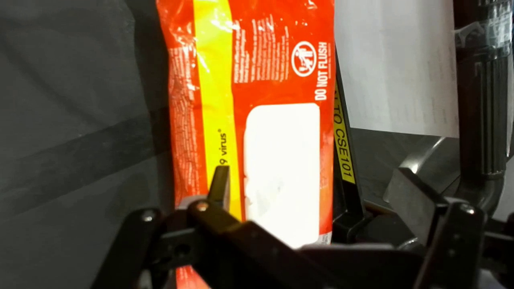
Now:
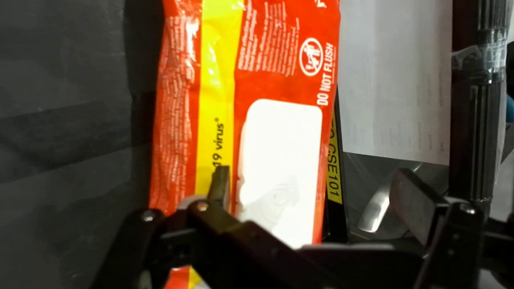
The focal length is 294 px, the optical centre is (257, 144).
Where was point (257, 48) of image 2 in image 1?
[249, 62]
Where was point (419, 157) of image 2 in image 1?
[435, 132]
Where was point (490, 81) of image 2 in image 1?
[495, 56]
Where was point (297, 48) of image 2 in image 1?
[289, 54]
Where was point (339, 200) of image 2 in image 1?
[352, 180]
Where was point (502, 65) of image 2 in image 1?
[507, 39]
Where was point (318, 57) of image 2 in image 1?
[311, 57]
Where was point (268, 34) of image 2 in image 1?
[258, 48]
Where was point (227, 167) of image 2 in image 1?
[226, 172]
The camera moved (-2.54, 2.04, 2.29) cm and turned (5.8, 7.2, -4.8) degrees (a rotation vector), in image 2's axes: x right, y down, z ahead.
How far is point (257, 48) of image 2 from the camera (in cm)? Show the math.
Same point in image 1: (249, 62)
Lens distortion: small
Corrected for the turn = (249, 62) rotated by (-5.8, -7.2, 4.8) degrees = (218, 91)
Shift in y = 91 - 48 = 43 px
Pixels from centre = 91 - 144 = -53 px
Depth = (focal length * move down - pixels from centre * move ahead) / shift = (294 * 2.04 - (-53) * 2.29) / 43 = (599.76 - (-121.37)) / 43 = 721.13 / 43 = 16.8 cm
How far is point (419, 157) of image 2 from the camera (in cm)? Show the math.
Same point in image 1: (435, 132)
Lens distortion: small
Corrected for the turn = (435, 132) rotated by (-5.8, -7.2, 4.8) degrees = (388, 174)
Shift in x = 388 - 419 = -31 px
Pixels from centre = 388 - 257 = 131 px
Depth = (focal length * move right - pixels from centre * move ahead) / shift = (294 * (-2.54) - 131 * 2.29) / (-31) = (-746.76 - 299.99) / (-31) = -1046.75 / (-31) = 33.8 cm
